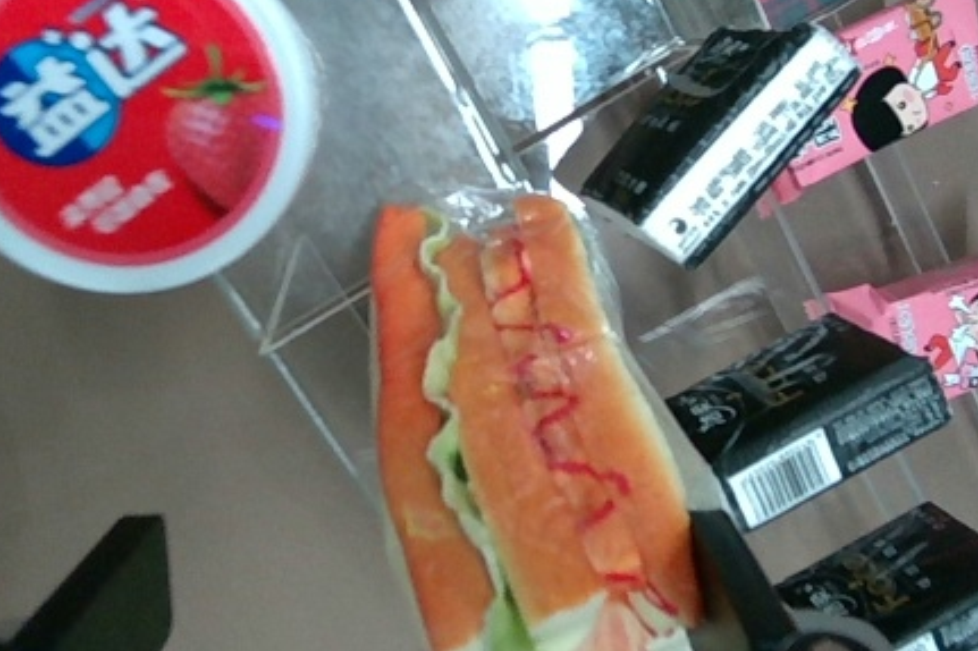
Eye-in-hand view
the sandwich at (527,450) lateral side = right
